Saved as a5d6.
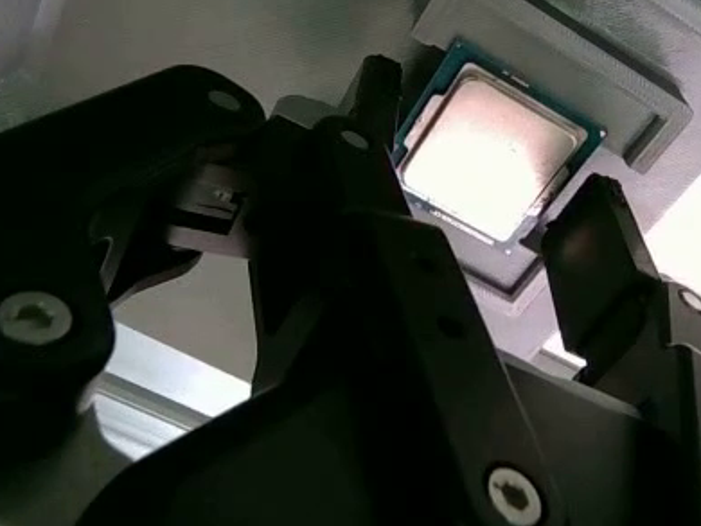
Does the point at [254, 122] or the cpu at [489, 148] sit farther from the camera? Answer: cpu at [489, 148]
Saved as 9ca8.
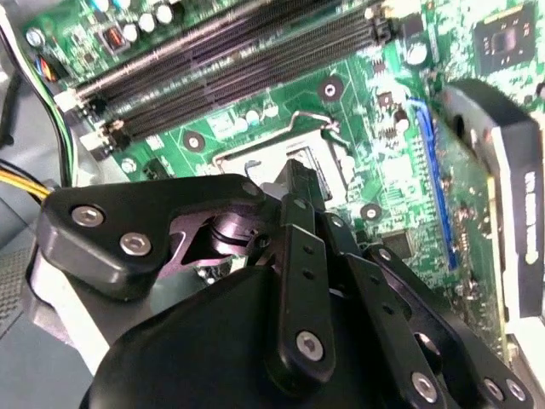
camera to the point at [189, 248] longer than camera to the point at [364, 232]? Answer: No
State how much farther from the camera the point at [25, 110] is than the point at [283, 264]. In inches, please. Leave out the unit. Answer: 4.2
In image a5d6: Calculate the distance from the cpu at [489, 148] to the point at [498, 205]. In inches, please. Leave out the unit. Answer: 0.6
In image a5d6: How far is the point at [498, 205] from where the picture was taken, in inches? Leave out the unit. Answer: 6.0
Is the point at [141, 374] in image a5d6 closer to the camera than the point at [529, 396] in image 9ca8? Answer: No
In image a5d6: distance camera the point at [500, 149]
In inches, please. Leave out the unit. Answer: 5.7
